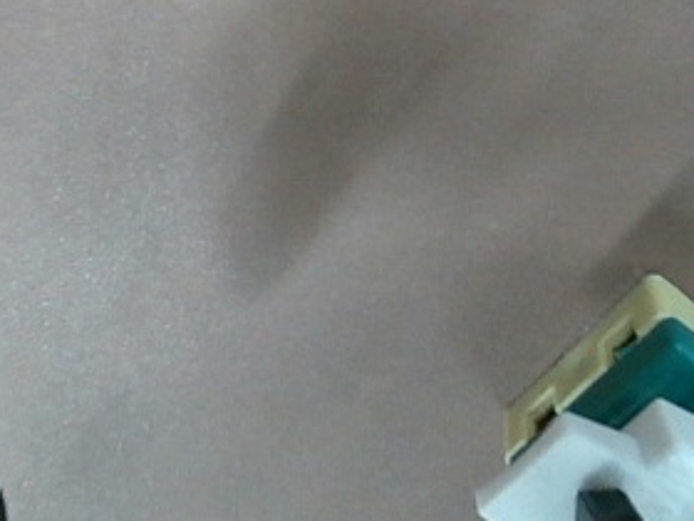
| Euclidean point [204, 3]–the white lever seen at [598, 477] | 105 millimetres |
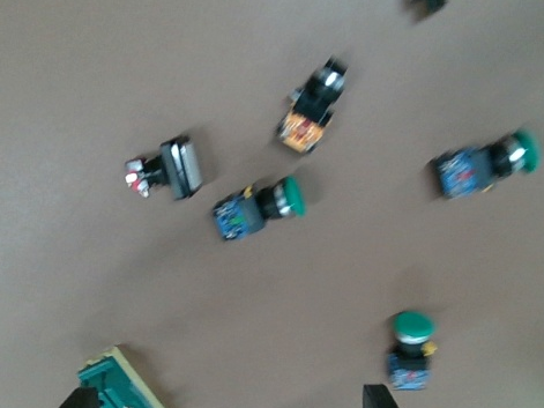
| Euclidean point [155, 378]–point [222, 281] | 143 millimetres |
